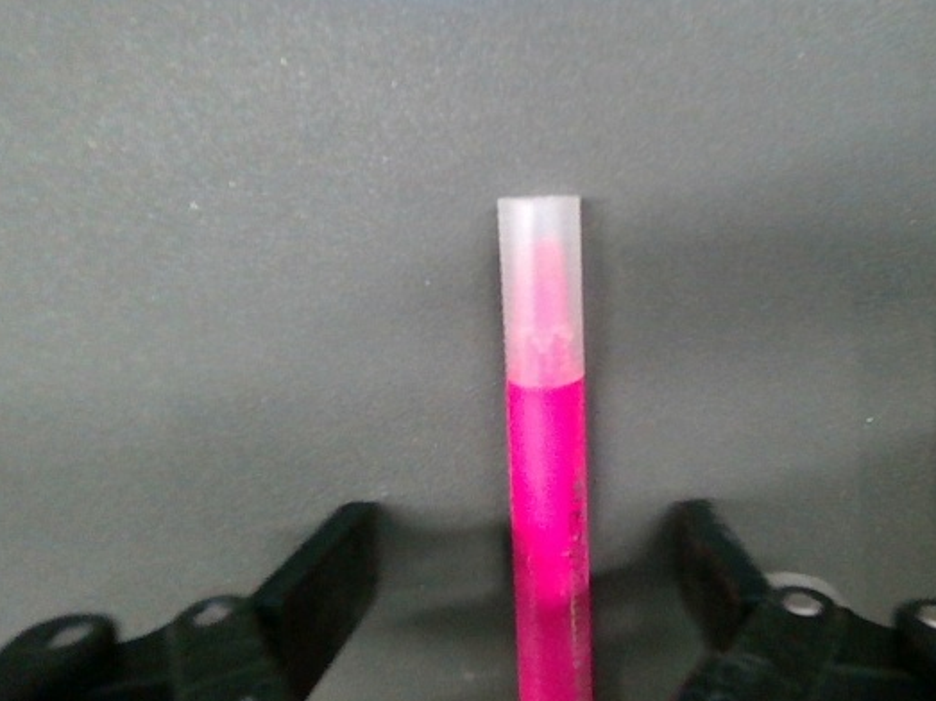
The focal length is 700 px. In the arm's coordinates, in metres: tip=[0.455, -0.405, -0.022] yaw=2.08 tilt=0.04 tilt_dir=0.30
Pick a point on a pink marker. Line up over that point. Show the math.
Pink marker: at (544, 464)
Going straight down, the gripper lands at: (529, 554)
Offset right in the image ≈ 0.006 m
Offset up in the image ≈ 0.033 m
Image right, in the arm's axes = (cos(yaw), sin(yaw)) = (cos(2.08), sin(2.08)) = (-0.487, 0.873)
Image up, in the arm's axes = (-sin(yaw), cos(yaw)) = (-0.873, -0.487)
Move = offset right × image right + offset up × image up = 0.006 × (-0.487, 0.873) + 0.033 × (-0.873, -0.487) = (-0.032, -0.011) m
New position = tip + move = (0.455, -0.405) + (-0.032, -0.011) = (0.423, -0.416) m
Distance to move = √((-0.032)² + (-0.011)²) = 0.034 m
Lined up before the move (within 0.02 m)? 0.034 ≥ 0.02, so no
